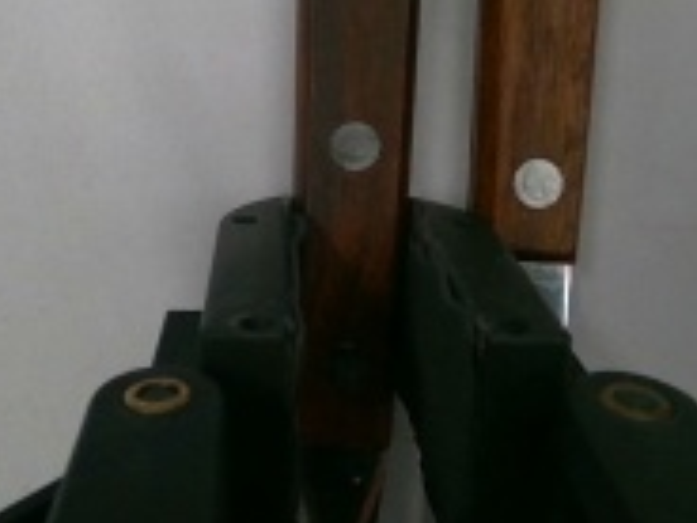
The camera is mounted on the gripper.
Q: Is the spot at pixel (657,483) less than 0.08m away from where the picture was taken?
A: yes
Q: The spot at pixel (479,138) is how far from the camera?
A: about 0.090m
Q: By what amount is the spot at pixel (293,157) deeper than the spot at pixel (225,392)?
A: about 0.028m
Q: please estimate depth for the spot at pixel (475,252)
A: about 0.082m
Q: Tell me the distance from the camera to the spot at pixel (323,244).
A: about 0.086m
Q: Where along the depth axis is the spot at pixel (577,13), counting from the camera?
A: about 0.092m
